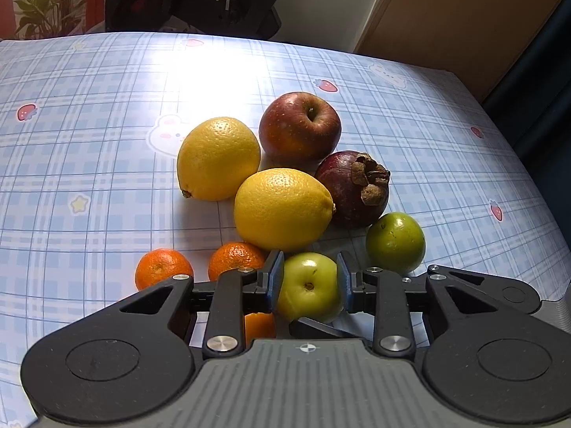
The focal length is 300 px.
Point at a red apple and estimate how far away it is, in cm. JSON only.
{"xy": [299, 127], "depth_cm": 21.5}
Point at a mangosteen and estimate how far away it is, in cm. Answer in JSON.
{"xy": [349, 188], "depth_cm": 20.3}
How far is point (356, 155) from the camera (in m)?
0.216
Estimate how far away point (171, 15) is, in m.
0.865
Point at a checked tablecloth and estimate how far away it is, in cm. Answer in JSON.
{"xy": [79, 156], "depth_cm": 19.2}
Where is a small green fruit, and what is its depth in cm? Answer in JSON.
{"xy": [309, 298], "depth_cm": 16.0}
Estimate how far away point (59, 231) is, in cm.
15.6
